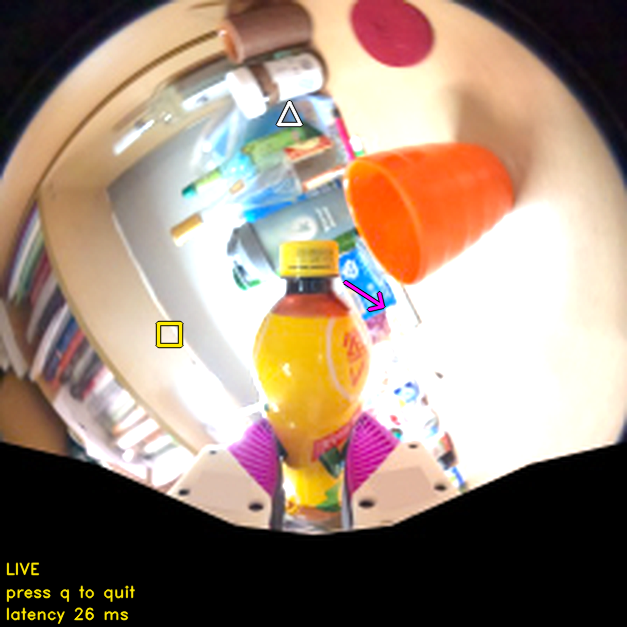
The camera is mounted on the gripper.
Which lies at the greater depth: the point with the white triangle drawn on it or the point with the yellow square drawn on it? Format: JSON {"answer": "point with the yellow square drawn on it"}
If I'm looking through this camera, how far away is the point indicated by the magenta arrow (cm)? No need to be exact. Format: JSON {"answer_cm": 44}
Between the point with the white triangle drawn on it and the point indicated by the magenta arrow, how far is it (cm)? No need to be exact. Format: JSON {"answer_cm": 39}
